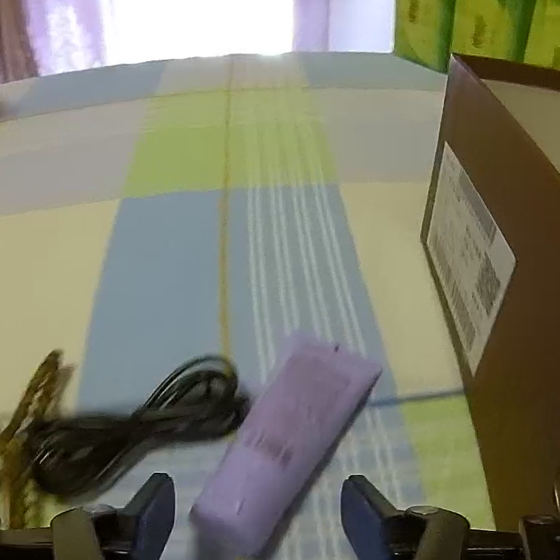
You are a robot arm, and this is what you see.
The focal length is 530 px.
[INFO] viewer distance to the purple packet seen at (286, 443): 194 millimeters
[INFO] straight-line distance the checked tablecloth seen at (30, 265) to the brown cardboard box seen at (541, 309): 271 millimeters
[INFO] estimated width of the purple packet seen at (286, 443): 35 millimeters
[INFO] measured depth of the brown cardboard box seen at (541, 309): 156 millimeters
